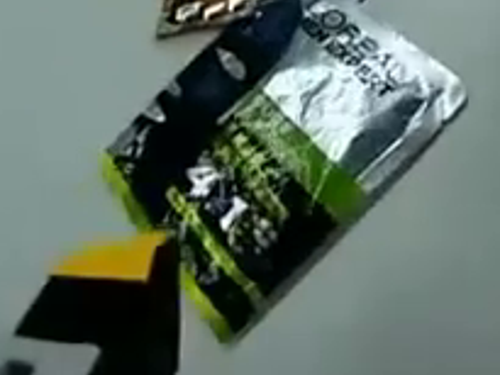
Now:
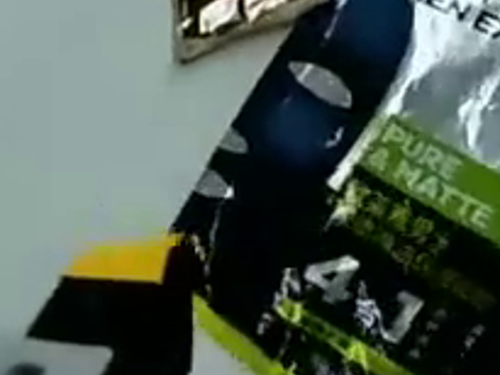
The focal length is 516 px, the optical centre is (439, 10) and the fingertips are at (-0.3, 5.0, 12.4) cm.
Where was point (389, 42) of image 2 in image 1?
[275, 46]
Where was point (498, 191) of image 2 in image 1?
[308, 150]
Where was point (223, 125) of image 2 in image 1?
[170, 77]
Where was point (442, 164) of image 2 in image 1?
[281, 125]
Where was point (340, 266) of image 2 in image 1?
[207, 173]
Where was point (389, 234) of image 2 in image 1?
[240, 161]
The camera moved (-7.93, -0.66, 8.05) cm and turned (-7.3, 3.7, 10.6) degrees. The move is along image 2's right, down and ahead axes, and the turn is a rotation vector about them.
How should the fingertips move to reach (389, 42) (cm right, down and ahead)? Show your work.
Same point in image 1: (275, 46)
Lens distortion: small
Corrected for the turn = (275, 46) rotated by (7.3, -3.7, -10.6) degrees = (242, 14)
Parallax in x = 242 - 389 = -147 px
Pixels from centre = 242 - 439 = -197 px
Depth = (focal length · move right - pixels from centre · move ahead) / parallax = (516 · (-7.93) - (-197) · 8.05) / (-147) = (-4091.88 - (-1585.85)) / (-147) = -2506.03 / (-147) = 17.0 cm
Right of the camera = (x - centre x) · depth / focal length = (389 - 439) · 17.0 / 516 = -1.6 cm
Down from the camera = (y - centre y) · depth / focal length = (42 - 10) · 17.0 / 516 = 1.1 cm
From the fingertips = (right, down, depth) - fingertips = (-1.6, 1.1, 17.0) - (-0.3, 5.0, 12.4) = (-1.3, -3.9, 4.6) cm
Would the fingertips close on that exact spot? no
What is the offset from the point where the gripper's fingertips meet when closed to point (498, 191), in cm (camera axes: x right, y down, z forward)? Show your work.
Same point in image 1: (308, 150)
Lens distortion: small
Corrected for the turn = (308, 150) rotated by (7.3, -3.7, -10.6) degrees = (298, 108)
Parallax in x = 298 - 498 = -200 px
Pixels from centre = 298 - 439 = -141 px
Depth = (focal length · move right - pixels from centre · move ahead) / parallax = (516 · (-7.93) - (-141) · 8.05) / (-200) = (-4091.88 - (-1135.05)) / (-200) = -2956.83 / (-200) = 14.8 cm
Right of the camera ≈ 1.8 cm
Down from the camera ≈ 5.5 cm
From the fingertips = (right, down, depth) - fingertips = (1.8, 5.5, 14.8) - (-0.3, 5.0, 12.4) = (2.1, 0.5, 2.4) cm
Would the fingertips close on that exact spot? no
